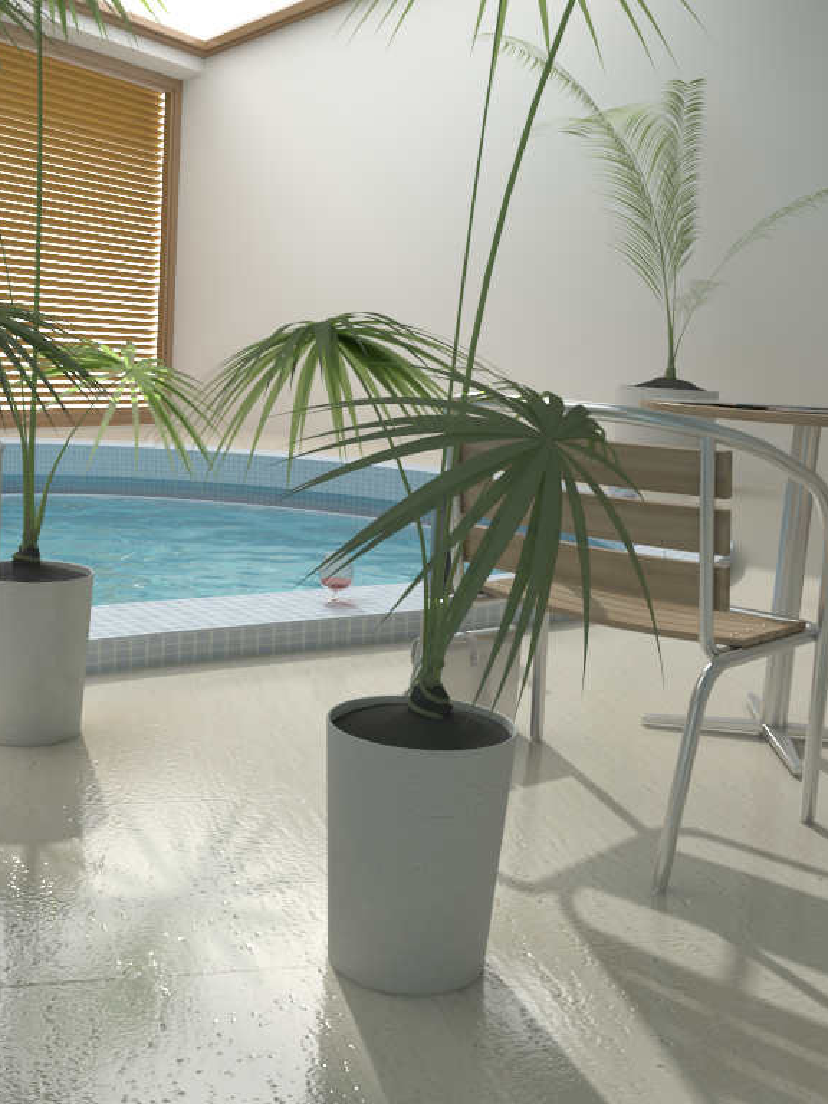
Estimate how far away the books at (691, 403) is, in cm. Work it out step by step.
Edges: (650, 404), (745, 404)
Real size ≈ 20.3 cm
Size in the image = 745 - 650 = 95 px
Focal length ≈ 1270 px
Depth = focal length · real size / size in the image = 1270 · 20.3 / 95 = 271.4 cm
